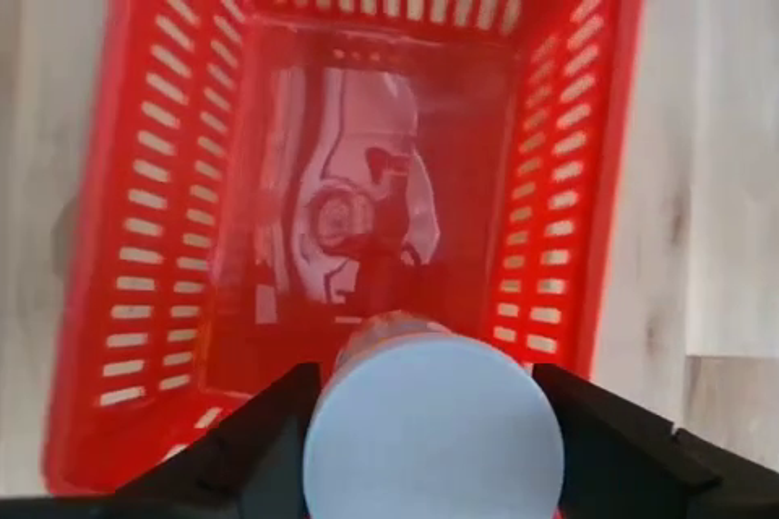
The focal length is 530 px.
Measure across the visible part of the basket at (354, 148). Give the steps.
True size ≈ 11.6 cm
Edge pixels: (77, 247), (607, 247)
Size in pixels = 607 − 77 = 530 px
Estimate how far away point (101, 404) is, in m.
0.124
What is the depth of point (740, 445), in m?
0.168
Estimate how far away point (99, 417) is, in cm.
12.4
